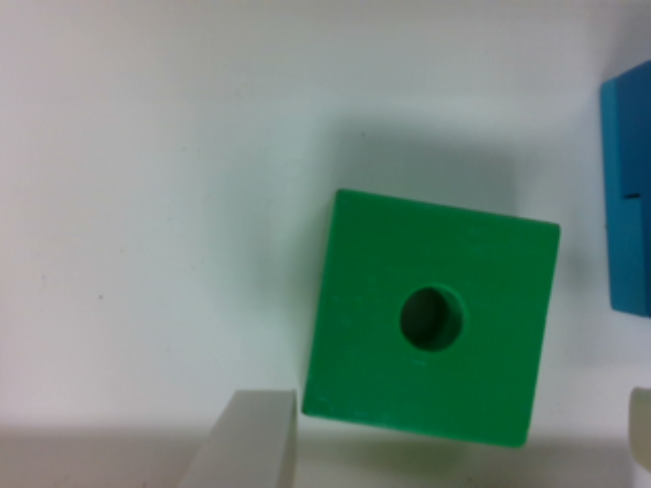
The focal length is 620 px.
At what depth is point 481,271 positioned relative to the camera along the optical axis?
15.6 centimetres

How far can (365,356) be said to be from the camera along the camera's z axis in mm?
155

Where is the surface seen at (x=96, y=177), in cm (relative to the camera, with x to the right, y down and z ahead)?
(-6.6, -1.9, 18.1)

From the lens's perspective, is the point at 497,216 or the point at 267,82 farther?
the point at 267,82

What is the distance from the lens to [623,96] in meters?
0.175

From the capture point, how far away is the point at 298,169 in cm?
18.3

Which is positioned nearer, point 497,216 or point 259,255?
point 497,216

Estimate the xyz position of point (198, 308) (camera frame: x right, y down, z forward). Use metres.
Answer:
(-0.037, 0.019, 0.182)

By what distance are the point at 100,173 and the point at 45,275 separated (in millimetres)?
33

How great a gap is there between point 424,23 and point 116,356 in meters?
0.132

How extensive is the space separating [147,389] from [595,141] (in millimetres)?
151

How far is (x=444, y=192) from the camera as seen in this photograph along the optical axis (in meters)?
0.186

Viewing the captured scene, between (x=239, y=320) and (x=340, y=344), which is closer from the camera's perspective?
(x=340, y=344)

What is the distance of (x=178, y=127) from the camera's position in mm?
182

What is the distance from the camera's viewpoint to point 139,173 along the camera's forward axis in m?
0.181

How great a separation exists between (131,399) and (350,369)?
69 millimetres

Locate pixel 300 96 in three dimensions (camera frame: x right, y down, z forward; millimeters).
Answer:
(-8, -43, 184)

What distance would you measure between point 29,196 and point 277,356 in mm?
85

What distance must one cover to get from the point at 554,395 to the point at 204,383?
0.340 ft

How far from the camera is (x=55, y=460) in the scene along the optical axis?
180mm

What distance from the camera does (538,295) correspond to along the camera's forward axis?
157 millimetres
